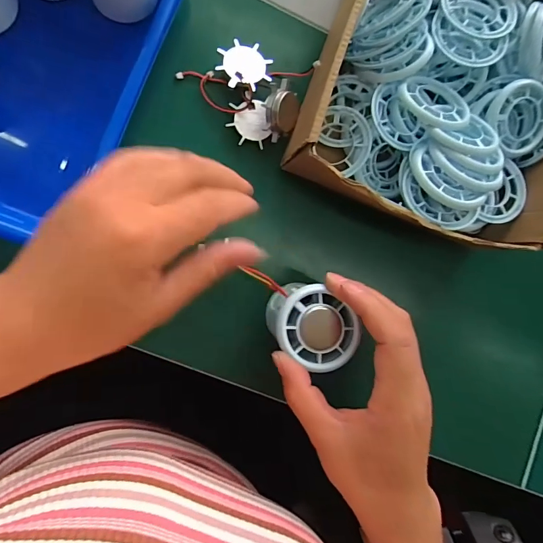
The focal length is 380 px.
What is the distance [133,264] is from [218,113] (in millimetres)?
176

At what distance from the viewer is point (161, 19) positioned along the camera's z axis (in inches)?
9.87

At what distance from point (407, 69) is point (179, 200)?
0.211 meters

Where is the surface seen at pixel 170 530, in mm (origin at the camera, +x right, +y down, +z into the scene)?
(-50, 123, 198)

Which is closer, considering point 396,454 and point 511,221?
point 396,454

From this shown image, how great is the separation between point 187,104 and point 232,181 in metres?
0.121

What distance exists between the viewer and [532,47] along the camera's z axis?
27.9 cm

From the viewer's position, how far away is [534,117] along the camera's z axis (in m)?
0.304

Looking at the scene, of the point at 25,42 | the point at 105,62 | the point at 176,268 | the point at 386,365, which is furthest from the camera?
the point at 105,62

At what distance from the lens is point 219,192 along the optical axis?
195 millimetres

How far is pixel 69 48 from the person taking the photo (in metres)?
0.276

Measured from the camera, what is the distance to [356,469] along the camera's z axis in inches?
9.56

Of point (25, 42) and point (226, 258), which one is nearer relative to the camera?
point (226, 258)

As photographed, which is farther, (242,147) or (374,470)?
(242,147)

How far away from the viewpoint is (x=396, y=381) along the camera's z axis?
0.746 feet

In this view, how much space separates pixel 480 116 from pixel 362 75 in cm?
9.8

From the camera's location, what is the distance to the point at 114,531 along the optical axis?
18.3 centimetres

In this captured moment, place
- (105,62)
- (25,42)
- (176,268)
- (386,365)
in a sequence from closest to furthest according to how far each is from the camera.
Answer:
1. (176,268)
2. (386,365)
3. (25,42)
4. (105,62)

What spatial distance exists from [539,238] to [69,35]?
0.385 meters

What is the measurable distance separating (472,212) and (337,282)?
0.116 meters

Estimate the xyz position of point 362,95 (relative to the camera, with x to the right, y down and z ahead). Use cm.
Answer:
(7.1, -14.2, 29.3)

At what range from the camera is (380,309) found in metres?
0.232

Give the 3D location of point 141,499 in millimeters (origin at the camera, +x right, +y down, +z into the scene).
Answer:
(-67, 113, 203)
